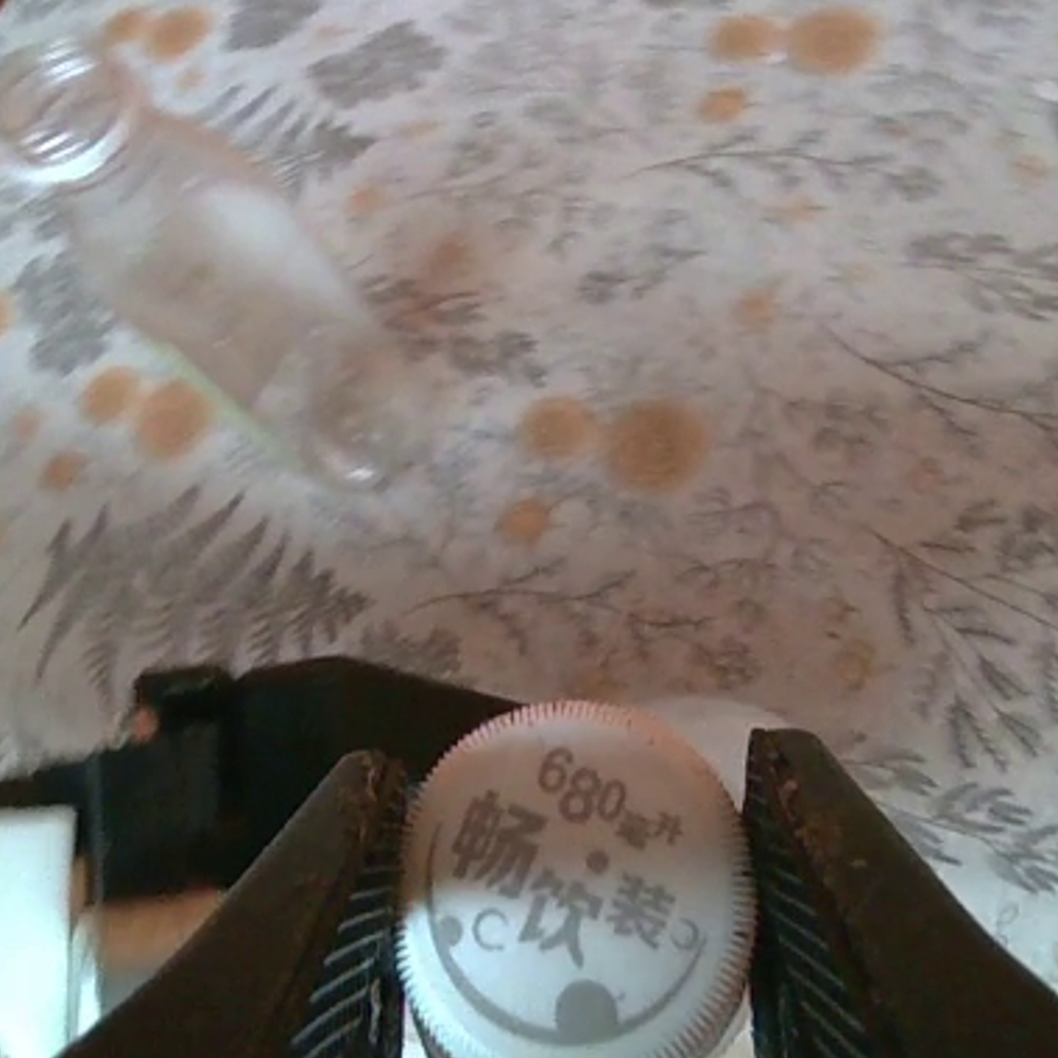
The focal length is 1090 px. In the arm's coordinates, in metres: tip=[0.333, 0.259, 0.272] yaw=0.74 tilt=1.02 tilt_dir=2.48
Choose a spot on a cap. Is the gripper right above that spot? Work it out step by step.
Cap: at (576, 889)
Going straight down, the gripper lands at: (809, 977)
Error right in the image ≈ 0.005 m (measured parallel to the ground, though from here the point appears left of the landing spot)
Error up in the image ≈ -0.010 m (measured parallel to the ground, though from here the point appears above the landing spot)
Image right, in the arm's axes = (cos(yaw), sin(yaw)) = (cos(0.74), sin(0.74)) = (0.738, 0.674)
Image up, in the arm's axes = (-sin(yaw), cos(yaw)) = (-0.674, 0.738)
Move = error right × image right + error up × image up = 0.005 × (0.738, 0.674) + (-0.010) × (-0.674, 0.738) = (0.010, -0.004) m
New position = tip + move = (0.333, 0.259) + (0.010, -0.004) = (0.343, 0.255) m
Length of the move = √(0.010² + (-0.004)²) = 0.011 m
Lined up (within 0.02 m)? 0.011 < 0.02, so yes
